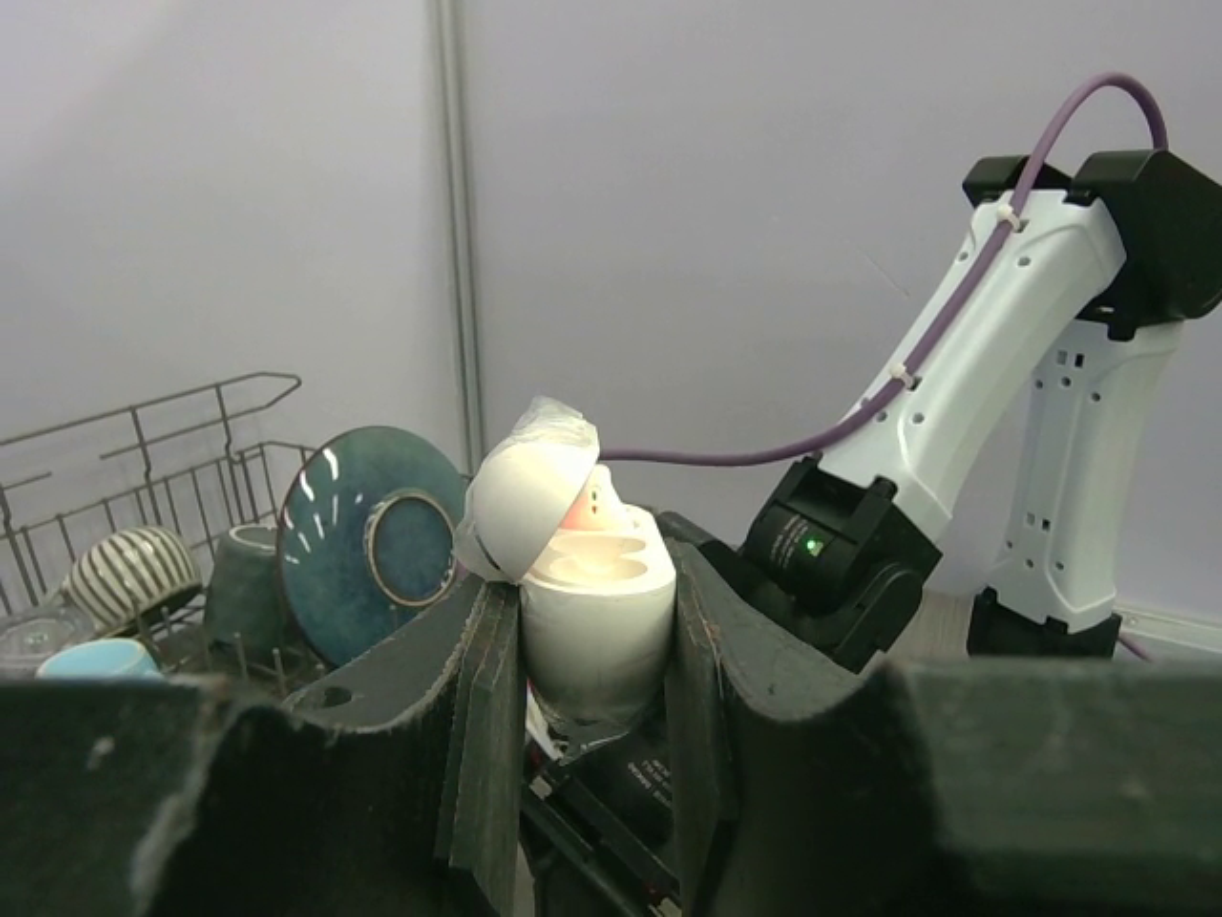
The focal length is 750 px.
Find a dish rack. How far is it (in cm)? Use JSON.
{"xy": [163, 459], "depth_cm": 71.3}
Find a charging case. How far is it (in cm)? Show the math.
Pixel: (596, 574)
Opposite edges: (513, 443), (644, 706)
Size in the image = sqrt((644 - 513)^2 + (706 - 443)^2) = 294 px
Real size ≈ 4.4 cm
Depth = focal length * real size / size in the image = 750 * 4.4 / 294 = 11.2 cm
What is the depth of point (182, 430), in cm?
72.6
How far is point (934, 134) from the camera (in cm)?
70.6
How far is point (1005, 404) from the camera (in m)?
0.369
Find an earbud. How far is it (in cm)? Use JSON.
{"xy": [596, 511], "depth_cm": 12.2}
